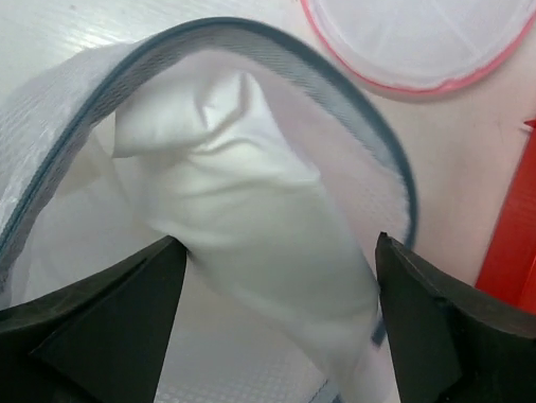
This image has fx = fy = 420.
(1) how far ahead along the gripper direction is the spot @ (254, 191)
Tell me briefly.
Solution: Roughly 0.6cm.
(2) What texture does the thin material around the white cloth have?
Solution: It has a fine, see-through mesh texture.
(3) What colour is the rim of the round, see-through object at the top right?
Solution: Pink
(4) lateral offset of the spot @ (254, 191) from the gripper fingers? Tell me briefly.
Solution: Roughly 0.7cm to the left.
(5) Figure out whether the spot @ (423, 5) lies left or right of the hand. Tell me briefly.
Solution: I'd say right.
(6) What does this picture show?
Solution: Two black gripper fingers reach towards a white cloth in an open mesh holder, with a round clear object and a red object nearby on a pale surface.
